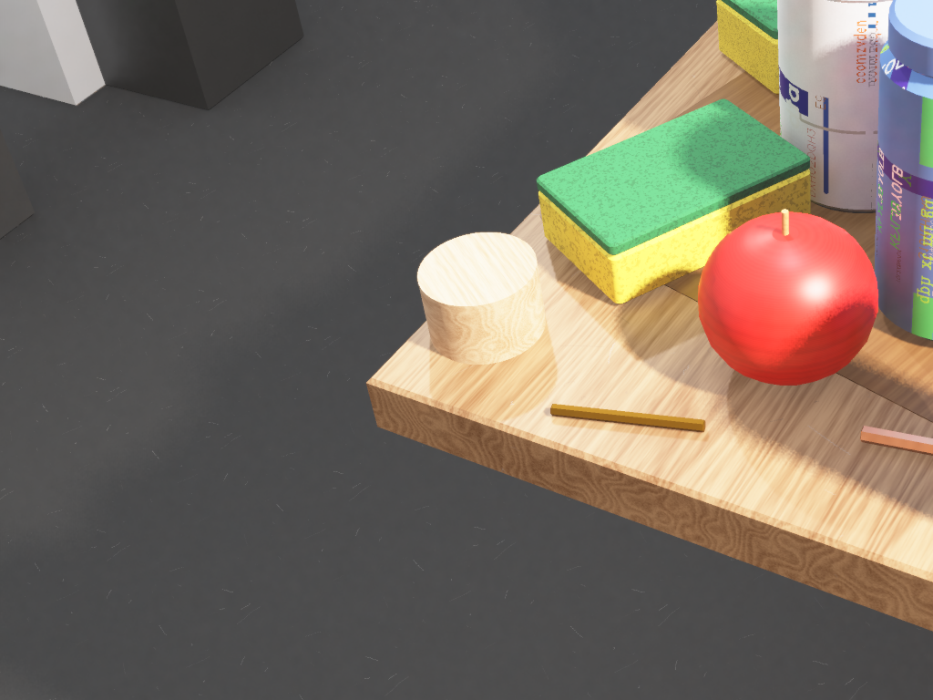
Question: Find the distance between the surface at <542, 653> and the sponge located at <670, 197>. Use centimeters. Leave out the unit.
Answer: 75.2

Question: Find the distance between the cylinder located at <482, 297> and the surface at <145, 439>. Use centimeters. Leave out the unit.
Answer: 107.2

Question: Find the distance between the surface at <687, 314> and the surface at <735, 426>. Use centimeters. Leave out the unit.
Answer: 7.1

